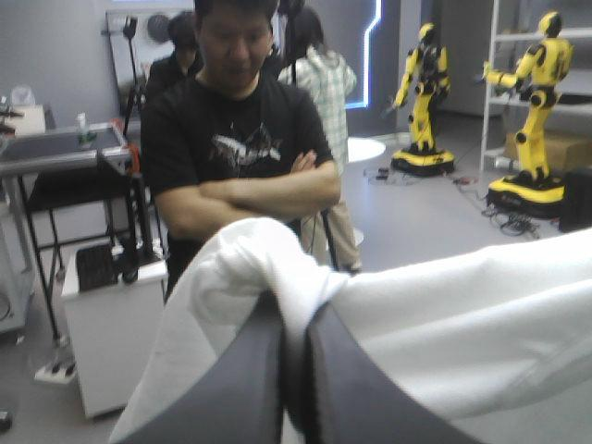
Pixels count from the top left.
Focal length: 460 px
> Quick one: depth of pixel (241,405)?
The depth is 67 millimetres.
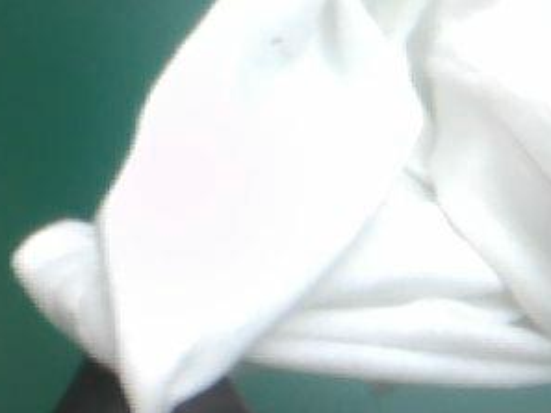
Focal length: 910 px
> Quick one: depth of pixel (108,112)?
The depth is 524 millimetres.
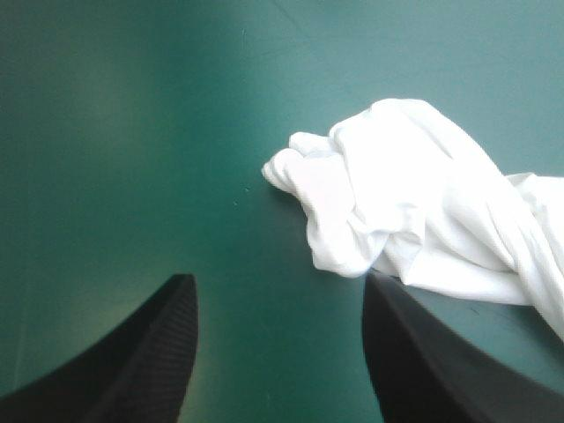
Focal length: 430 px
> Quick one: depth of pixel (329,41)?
The depth is 338 millimetres.
